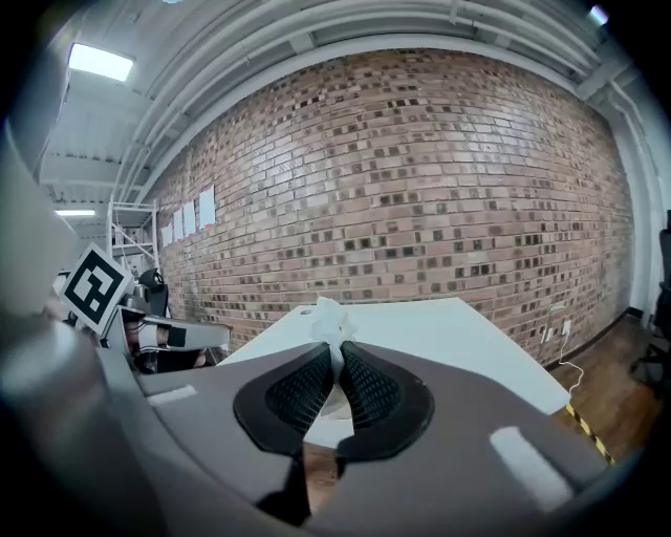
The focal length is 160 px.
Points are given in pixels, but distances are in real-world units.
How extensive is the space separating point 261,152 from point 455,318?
128.9 centimetres

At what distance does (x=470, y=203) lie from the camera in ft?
1.872

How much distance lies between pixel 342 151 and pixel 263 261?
0.738 meters

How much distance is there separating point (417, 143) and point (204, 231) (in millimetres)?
1507

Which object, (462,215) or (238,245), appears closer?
(462,215)

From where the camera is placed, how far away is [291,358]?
0.253 ft

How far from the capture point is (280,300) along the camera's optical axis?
87.5cm

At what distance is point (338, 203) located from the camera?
0.728 meters

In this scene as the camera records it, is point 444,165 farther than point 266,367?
Yes

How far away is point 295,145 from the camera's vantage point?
74.5 centimetres

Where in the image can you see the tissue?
[330, 316]

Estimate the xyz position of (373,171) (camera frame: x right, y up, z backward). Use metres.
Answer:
(0.171, 0.438, -0.668)

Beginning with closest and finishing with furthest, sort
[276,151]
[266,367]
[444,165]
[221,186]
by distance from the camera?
[266,367] → [444,165] → [276,151] → [221,186]

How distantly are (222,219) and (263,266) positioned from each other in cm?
49.1

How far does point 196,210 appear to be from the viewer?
3.322 ft

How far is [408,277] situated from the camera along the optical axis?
2.249ft

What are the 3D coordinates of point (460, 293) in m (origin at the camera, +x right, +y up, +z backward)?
(0.580, -0.133, -0.626)

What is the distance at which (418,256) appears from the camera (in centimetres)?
66.3
